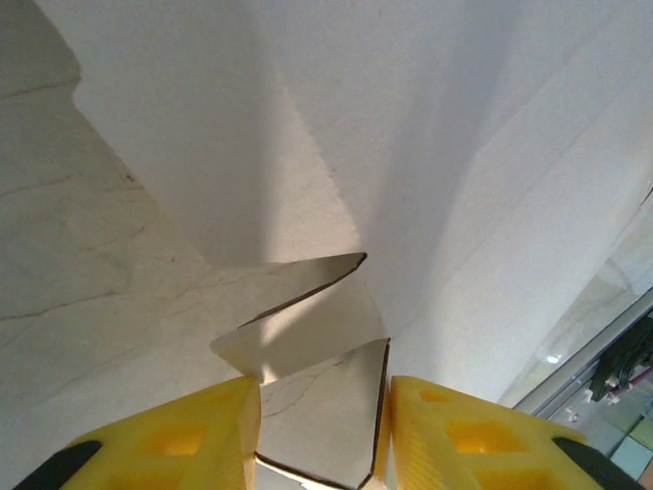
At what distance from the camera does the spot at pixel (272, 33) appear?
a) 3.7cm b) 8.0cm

b

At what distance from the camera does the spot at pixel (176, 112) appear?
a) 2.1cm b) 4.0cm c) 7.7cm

c

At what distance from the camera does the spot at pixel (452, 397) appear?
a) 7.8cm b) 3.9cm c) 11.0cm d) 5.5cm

a

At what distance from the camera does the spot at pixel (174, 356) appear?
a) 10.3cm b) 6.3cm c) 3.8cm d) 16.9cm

a

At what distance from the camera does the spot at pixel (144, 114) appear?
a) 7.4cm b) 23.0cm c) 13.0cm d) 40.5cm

a

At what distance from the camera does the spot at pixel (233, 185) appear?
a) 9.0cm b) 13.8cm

a

